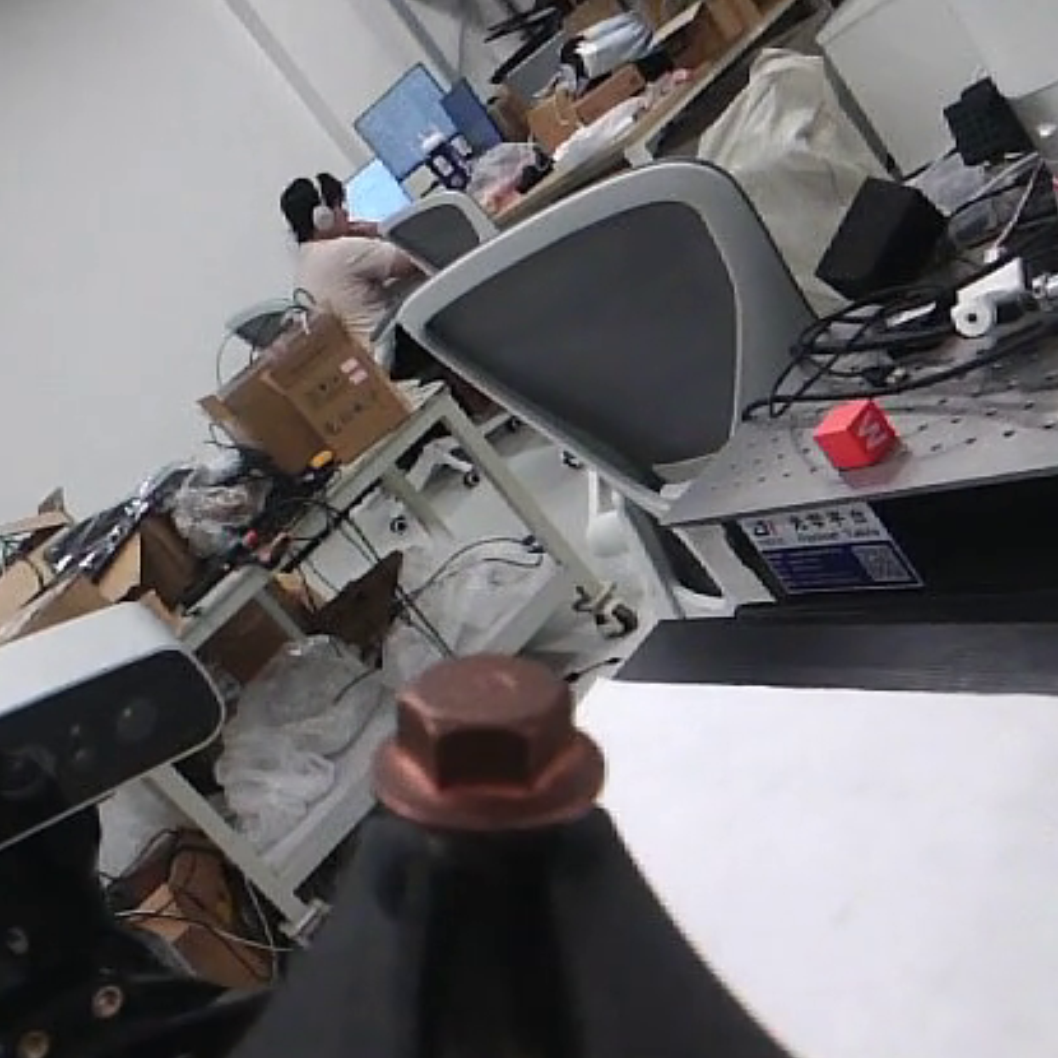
Query: Between the copper-coloured bolt seen at <485, 753> and the box seen at <309, 396>, what's closest to the camera?
Result: the copper-coloured bolt
Query: How far is the copper-coloured bolt seen at <485, 753> to the box seen at <309, 396> in metres?
Result: 2.3 meters
Query: How broad is the box seen at <309, 396> in metres?
Result: 0.3 meters
